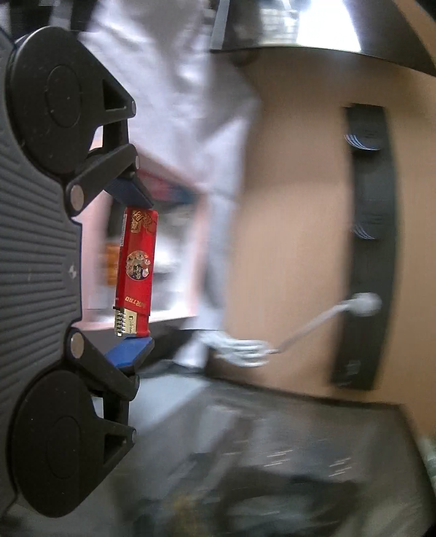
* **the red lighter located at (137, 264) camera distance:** 12.8 centimetres
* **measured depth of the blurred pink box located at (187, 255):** 38.8 centimetres
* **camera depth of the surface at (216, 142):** 36.8 centimetres
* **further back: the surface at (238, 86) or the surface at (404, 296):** the surface at (238, 86)
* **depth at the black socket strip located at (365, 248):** 33.0 centimetres
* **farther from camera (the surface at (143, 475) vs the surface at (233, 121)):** the surface at (233, 121)
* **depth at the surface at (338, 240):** 36.2 centimetres
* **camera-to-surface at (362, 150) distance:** 32.2 centimetres
